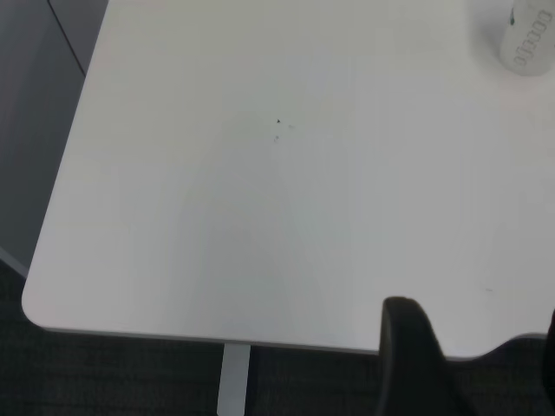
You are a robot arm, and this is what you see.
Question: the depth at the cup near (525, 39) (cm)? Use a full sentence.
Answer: The cup near (525, 39) is at a depth of 55 centimetres.

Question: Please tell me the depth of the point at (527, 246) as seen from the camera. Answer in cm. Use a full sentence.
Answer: In this image, the depth of the point at (527, 246) is roughly 51 centimetres.

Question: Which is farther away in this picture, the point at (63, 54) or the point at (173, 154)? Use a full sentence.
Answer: Of the pair the point at (63, 54) and the point at (173, 154), the one farther out is the point at (63, 54).

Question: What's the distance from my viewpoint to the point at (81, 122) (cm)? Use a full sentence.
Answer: The distance from the camera to the point at (81, 122) comes out to 58 centimetres.

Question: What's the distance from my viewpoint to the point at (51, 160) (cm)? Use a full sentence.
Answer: The point at (51, 160) appears at a camera distance of 104 centimetres.

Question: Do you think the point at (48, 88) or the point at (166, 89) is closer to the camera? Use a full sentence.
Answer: Of the point at (48, 88) and the point at (166, 89), nearest the camera position is the point at (166, 89).

